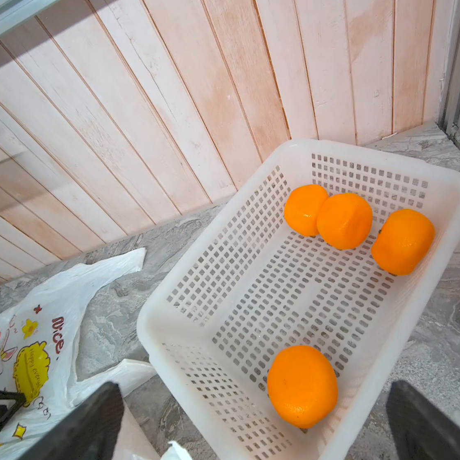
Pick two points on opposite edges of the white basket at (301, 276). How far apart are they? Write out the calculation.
Actual span ≈ 35.5 cm
Endpoints: (210, 444), (371, 149)
Span in pixels = sqrt((371 - 210)^2 + (444 - 149)^2) = 336 px
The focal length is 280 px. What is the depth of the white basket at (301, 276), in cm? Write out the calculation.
Distance = focal length * actual span / span in pixels = 280 * 35.5 / 336 = 29.6 cm
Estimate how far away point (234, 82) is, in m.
0.449
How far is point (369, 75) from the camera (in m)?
0.447
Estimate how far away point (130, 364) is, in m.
0.400
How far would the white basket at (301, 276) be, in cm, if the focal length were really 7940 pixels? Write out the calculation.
Distance = focal length * actual span / span in pixels = 7940 * 35.5 / 336 = 838.9 cm
